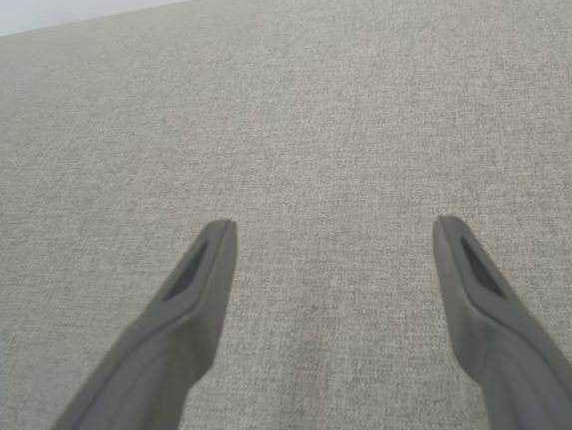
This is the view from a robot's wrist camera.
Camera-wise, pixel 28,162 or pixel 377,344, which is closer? pixel 377,344
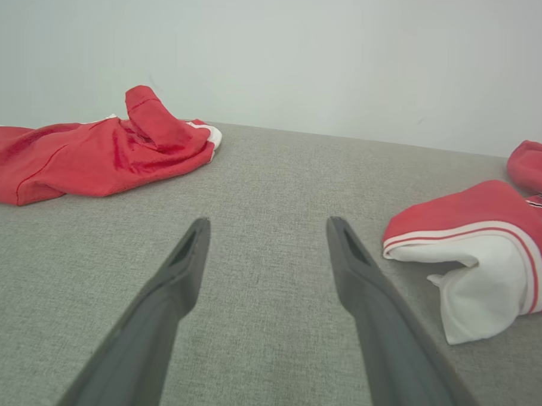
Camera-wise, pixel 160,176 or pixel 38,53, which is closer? pixel 160,176
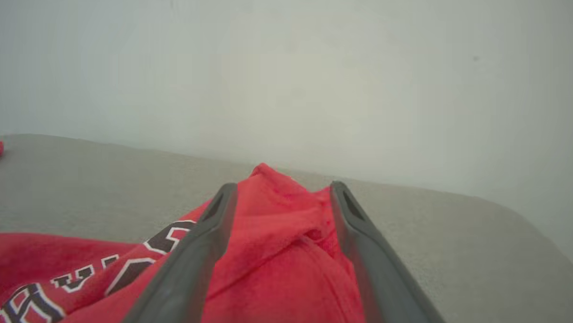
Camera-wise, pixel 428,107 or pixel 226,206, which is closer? pixel 226,206
